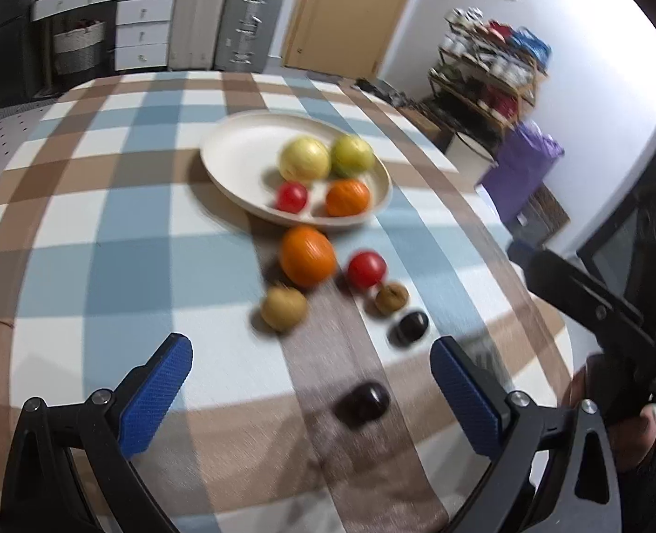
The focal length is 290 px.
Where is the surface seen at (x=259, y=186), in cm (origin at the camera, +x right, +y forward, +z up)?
(-7.4, 29.7, 8.6)

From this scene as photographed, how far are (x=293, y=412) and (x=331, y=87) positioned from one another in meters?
0.706

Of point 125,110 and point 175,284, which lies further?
point 125,110

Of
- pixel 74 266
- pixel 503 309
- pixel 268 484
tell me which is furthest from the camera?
pixel 503 309

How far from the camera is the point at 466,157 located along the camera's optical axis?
1.357 meters

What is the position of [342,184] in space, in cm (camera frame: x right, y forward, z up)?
(1.5, 27.8, 8.2)

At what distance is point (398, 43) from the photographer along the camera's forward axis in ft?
8.017

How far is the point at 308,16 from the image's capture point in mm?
1986

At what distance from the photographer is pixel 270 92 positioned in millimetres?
487

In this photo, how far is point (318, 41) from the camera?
7.423ft

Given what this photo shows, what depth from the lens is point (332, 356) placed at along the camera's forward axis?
21.2 centimetres

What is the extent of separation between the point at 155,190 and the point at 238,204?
3.90 inches

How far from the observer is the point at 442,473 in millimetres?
173

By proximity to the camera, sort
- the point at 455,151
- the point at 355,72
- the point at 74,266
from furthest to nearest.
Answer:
the point at 355,72 → the point at 455,151 → the point at 74,266

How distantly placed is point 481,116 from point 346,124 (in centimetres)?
170.0

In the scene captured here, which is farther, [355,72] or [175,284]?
[355,72]

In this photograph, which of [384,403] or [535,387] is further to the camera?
[535,387]

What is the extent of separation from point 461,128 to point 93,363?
2.053m

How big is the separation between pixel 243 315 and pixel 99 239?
152 millimetres

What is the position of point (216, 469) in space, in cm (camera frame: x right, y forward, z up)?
(-6.7, 13.5, -12.8)

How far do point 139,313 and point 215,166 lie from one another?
7.09 inches

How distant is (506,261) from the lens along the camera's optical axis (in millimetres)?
387

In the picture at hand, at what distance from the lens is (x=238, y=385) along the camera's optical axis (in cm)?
17.6
